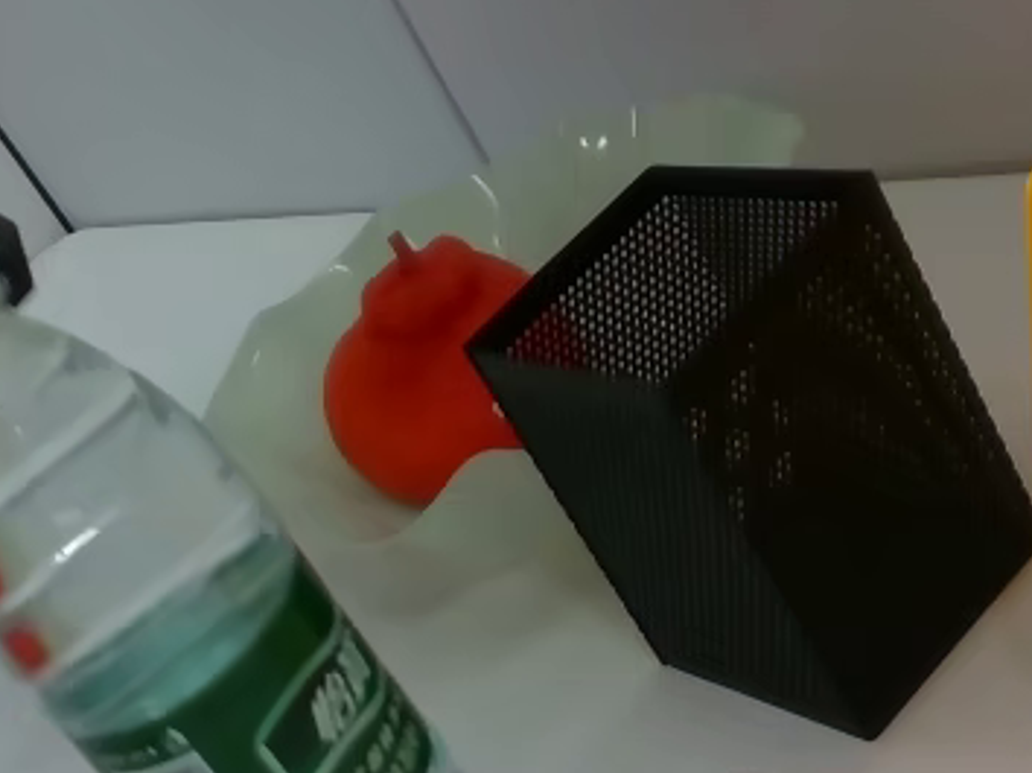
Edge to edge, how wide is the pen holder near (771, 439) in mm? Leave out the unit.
98
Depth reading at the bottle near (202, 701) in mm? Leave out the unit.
349
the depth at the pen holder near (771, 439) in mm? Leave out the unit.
377
